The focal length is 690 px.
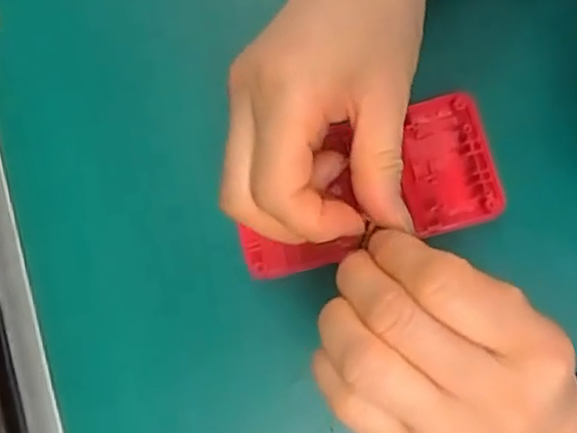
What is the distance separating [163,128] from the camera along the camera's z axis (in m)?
0.60

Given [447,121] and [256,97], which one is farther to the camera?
[447,121]

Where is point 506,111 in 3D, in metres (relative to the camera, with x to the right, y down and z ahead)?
(0.107, -0.052, 0.332)

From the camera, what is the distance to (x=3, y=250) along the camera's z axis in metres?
0.33

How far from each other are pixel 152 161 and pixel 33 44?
138mm

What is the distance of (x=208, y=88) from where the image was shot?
0.60 metres

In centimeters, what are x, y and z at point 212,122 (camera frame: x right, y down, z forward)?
(-6.8, -8.5, 60.7)

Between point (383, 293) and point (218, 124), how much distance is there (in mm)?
417

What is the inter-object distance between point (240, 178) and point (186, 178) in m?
0.38

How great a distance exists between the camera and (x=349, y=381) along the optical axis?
8.30 inches

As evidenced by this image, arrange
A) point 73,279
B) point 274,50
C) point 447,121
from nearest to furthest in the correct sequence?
point 274,50
point 447,121
point 73,279

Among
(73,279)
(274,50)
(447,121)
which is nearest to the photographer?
(274,50)

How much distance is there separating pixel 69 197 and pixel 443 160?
0.38 metres

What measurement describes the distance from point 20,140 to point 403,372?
0.46 metres

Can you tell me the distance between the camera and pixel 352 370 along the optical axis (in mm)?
210

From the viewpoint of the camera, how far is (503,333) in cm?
20.4

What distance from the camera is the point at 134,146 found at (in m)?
0.60

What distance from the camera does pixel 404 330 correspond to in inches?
8.27

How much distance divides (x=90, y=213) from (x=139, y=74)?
12.9 cm

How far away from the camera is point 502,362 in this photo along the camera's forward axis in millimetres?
205

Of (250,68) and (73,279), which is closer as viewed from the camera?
(250,68)

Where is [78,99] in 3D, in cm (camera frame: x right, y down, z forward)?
(-17.9, -10.1, 58.1)
